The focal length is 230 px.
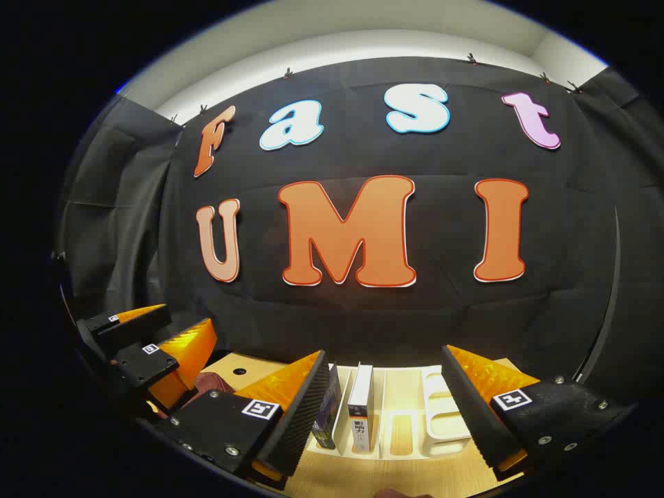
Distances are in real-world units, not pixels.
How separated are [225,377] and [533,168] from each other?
4.055ft

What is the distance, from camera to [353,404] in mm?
265

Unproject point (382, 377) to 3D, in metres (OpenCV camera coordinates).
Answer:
(0.102, 0.335, 0.428)

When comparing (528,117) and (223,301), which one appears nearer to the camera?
(528,117)

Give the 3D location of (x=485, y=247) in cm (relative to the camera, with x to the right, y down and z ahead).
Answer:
(37.6, -0.5, 46.5)

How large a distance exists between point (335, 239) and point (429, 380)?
437 mm

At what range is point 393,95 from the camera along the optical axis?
20.77 inches

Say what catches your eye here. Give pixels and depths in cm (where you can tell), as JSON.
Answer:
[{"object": "dark-covered book", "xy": [327, 412]}, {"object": "wooden worktop", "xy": [409, 476]}, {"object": "white bookshelf", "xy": [439, 415], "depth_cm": 26.5}, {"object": "white book", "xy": [361, 408], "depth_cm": 25.6}]

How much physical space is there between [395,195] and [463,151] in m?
0.240

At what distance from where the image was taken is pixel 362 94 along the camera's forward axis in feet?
1.826

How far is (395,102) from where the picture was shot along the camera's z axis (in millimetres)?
525

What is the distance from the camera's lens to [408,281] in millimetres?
523

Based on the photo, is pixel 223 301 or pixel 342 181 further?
pixel 223 301

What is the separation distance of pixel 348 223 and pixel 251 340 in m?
0.591

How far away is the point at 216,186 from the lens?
70.4 cm

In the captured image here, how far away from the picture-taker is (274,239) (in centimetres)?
62.5

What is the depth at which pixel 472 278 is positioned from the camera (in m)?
0.484
